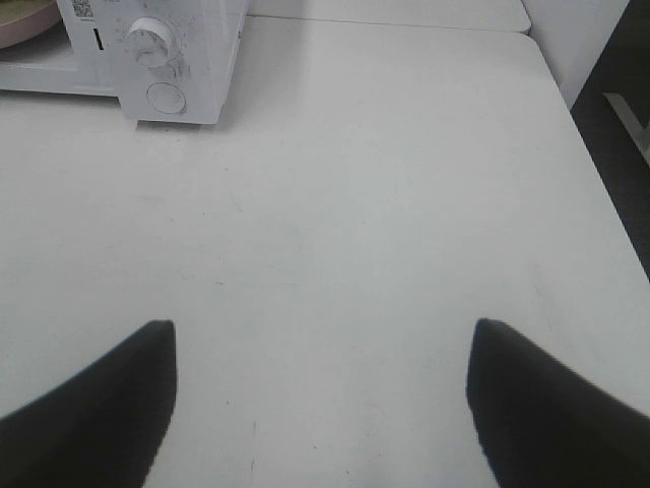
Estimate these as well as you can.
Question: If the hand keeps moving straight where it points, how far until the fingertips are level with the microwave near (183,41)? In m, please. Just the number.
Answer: 0.367

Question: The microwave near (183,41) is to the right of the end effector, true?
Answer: no

